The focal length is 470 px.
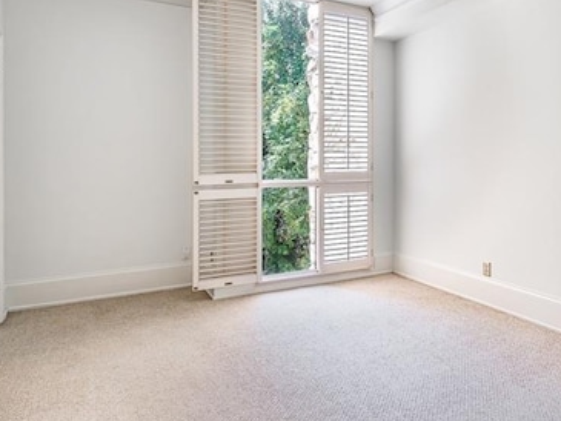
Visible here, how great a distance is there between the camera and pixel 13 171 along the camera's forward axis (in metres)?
4.06

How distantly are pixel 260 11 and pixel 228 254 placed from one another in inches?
85.4

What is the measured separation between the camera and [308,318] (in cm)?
368

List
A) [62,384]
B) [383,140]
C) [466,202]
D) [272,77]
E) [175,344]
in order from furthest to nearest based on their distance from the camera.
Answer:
1. [272,77]
2. [383,140]
3. [466,202]
4. [175,344]
5. [62,384]

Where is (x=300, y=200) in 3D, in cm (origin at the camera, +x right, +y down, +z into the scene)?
(28, -14, 597)

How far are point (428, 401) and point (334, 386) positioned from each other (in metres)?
0.50

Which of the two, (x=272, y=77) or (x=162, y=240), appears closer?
(x=162, y=240)

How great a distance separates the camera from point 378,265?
495 centimetres

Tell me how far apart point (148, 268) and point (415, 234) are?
8.46 ft

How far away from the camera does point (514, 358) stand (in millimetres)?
2794

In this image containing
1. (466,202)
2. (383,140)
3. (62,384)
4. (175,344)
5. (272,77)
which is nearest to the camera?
(62,384)

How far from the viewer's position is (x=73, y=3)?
407cm

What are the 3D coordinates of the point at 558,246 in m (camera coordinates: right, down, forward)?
(1.98, 0.26, 3.15)

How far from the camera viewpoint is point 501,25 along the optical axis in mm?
3461

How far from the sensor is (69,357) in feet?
10.4

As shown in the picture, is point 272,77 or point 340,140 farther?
point 272,77

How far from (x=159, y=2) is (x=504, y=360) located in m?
4.04

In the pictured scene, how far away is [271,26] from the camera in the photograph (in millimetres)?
6165

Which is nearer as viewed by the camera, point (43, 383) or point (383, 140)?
point (43, 383)

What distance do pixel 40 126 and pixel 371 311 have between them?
3.08 metres

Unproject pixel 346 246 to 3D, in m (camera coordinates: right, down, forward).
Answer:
(0.68, 0.35, 4.73)

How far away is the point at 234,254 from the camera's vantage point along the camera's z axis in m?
4.28

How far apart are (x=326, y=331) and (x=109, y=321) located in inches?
64.2
